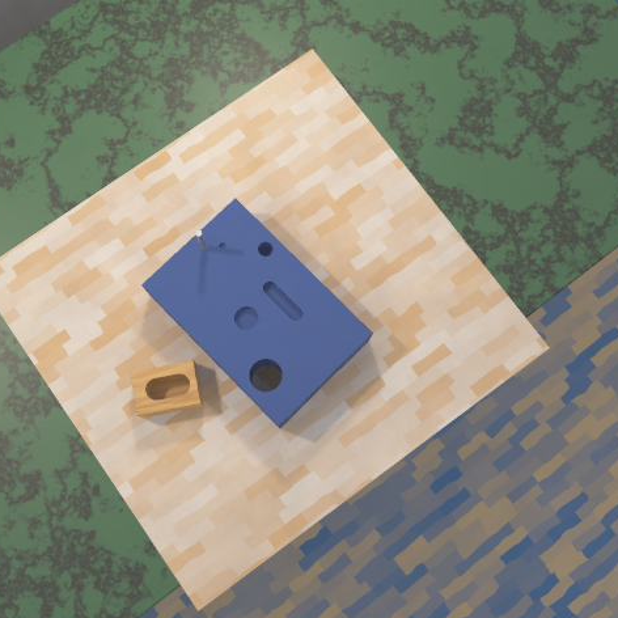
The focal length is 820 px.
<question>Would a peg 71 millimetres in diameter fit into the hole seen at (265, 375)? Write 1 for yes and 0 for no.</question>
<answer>0</answer>
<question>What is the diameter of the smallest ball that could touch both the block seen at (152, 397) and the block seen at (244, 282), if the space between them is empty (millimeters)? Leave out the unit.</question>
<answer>15</answer>
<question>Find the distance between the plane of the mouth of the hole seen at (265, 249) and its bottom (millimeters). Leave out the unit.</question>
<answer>15</answer>
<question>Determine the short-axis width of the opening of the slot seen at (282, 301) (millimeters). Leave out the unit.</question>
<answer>14</answer>
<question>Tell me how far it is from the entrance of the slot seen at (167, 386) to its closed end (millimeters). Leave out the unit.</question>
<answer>26</answer>
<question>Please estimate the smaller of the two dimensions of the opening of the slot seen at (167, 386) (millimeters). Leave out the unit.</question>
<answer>23</answer>
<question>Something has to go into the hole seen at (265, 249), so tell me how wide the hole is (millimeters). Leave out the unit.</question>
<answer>15</answer>
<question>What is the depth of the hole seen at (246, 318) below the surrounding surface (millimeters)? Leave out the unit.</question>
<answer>7</answer>
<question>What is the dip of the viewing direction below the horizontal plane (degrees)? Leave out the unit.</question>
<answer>78</answer>
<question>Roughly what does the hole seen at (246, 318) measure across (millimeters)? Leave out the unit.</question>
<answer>24</answer>
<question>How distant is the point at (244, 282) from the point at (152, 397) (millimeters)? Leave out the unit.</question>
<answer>155</answer>
